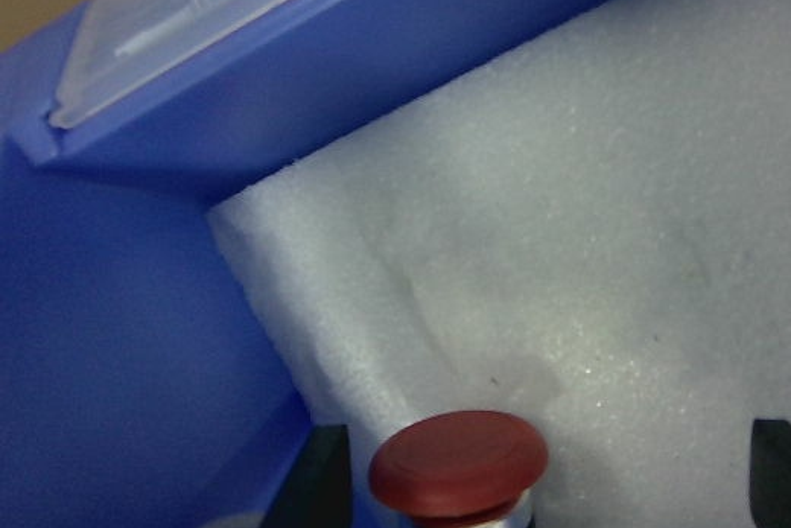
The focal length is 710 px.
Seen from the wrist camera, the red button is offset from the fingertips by 1.9 centimetres to the left.
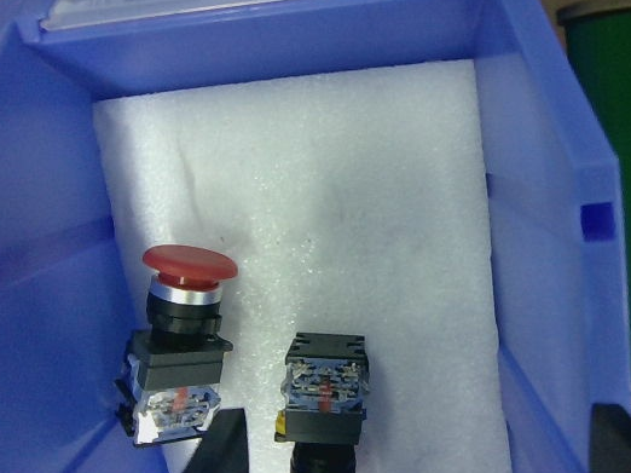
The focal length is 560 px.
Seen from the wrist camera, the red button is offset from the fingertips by 8.5 centimetres to the left.
